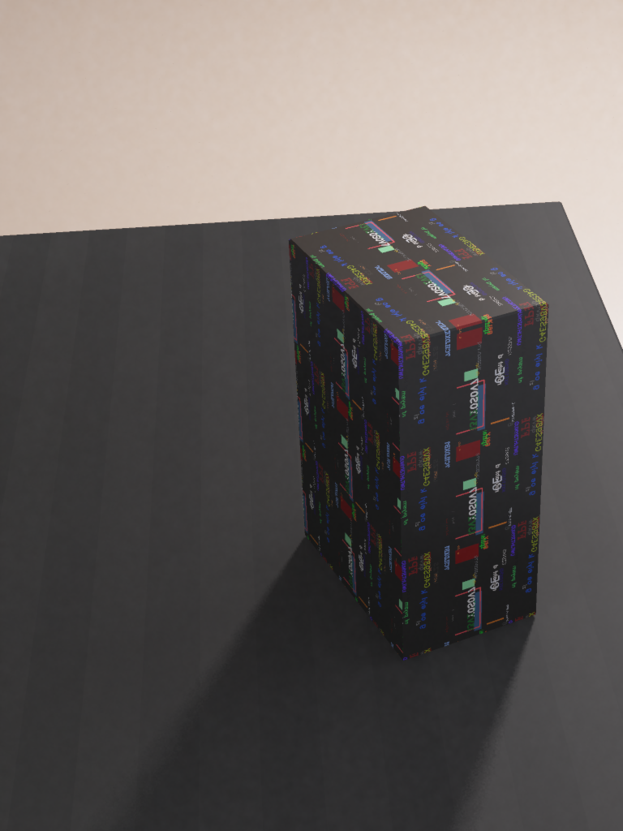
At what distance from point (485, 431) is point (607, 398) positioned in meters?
0.234

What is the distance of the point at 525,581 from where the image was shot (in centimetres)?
72.1

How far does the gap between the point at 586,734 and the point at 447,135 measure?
6.949 feet

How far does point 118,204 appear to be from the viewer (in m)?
2.530

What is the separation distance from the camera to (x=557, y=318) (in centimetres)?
95.9

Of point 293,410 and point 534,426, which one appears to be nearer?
point 534,426

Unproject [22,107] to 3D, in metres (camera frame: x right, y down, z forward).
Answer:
(-0.509, -0.542, 2.881)

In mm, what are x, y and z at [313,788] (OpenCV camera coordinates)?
(1, 148, 653)

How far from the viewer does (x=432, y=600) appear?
2.305 feet

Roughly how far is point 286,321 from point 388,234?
27.0 cm

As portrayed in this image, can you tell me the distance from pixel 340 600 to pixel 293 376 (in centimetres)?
19.9

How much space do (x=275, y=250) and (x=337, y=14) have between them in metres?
2.278

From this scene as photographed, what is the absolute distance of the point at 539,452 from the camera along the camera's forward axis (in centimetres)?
68.7

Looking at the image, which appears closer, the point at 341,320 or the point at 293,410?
the point at 341,320

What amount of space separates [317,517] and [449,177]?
1.856 metres

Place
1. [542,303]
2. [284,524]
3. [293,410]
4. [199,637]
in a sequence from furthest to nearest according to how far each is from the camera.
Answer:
1. [293,410]
2. [284,524]
3. [199,637]
4. [542,303]

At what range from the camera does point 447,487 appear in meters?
0.674

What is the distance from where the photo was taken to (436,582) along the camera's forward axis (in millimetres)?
698

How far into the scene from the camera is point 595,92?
2.830m

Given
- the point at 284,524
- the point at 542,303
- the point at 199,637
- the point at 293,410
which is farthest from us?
the point at 293,410

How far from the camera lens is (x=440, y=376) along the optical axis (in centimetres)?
64.3

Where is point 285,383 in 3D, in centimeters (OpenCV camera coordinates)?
(-1.5, -1.8, 91.1)

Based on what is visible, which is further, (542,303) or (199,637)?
(199,637)
